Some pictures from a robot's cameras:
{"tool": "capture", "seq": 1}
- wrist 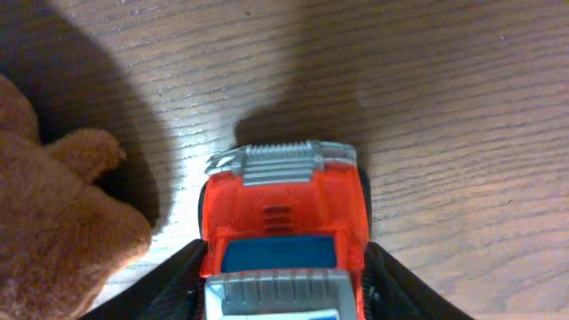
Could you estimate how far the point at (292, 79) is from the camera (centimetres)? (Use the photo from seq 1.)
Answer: 11.7 centimeters
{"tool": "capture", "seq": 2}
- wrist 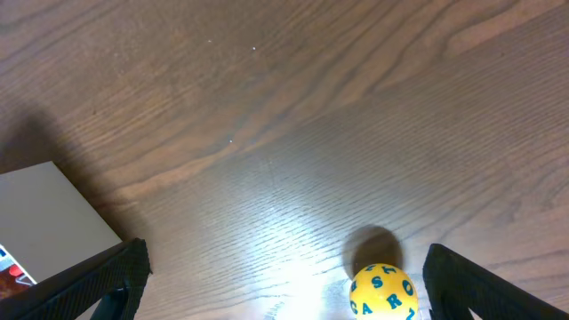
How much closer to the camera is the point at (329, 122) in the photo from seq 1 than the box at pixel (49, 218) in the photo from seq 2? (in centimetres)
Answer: 17.9 centimeters
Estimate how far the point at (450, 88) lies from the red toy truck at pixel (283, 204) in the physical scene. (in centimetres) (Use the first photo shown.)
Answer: 8.2 centimeters
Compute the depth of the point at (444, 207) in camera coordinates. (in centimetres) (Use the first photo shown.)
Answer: 13.1 centimeters
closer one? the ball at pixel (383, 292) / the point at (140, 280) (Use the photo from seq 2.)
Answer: the point at (140, 280)
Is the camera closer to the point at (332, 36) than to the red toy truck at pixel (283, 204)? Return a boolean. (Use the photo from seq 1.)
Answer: false
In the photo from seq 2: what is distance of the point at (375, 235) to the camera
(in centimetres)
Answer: 31.4 centimeters
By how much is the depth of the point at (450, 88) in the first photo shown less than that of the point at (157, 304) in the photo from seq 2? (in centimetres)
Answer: 26.3 centimeters
